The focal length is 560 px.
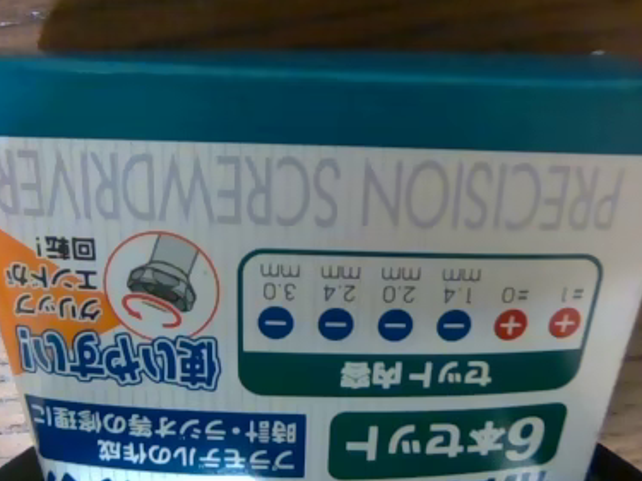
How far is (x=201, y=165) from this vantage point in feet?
0.167

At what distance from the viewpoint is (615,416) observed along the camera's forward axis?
0.093 meters

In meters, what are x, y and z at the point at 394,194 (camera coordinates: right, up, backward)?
(0.007, 0.004, -0.051)

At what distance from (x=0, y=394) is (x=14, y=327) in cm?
4.7

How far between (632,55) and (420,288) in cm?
4.6

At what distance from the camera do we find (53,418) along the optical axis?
0.200ft

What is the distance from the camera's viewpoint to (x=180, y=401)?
0.059m

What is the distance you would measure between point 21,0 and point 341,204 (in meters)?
0.053

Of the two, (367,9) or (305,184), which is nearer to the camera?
(305,184)

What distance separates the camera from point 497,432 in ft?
0.200

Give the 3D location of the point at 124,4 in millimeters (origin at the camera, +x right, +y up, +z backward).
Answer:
(-25, 30, -72)

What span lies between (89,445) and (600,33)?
80 millimetres

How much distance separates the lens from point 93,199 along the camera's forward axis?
0.052m

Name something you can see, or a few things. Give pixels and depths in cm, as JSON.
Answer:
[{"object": "blue-and-white precision screwdriver box", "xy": [310, 209], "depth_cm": 5.2}]

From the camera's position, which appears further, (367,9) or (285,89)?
(367,9)

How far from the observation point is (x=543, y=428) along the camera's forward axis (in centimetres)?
6.2

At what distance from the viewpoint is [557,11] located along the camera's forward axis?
71mm
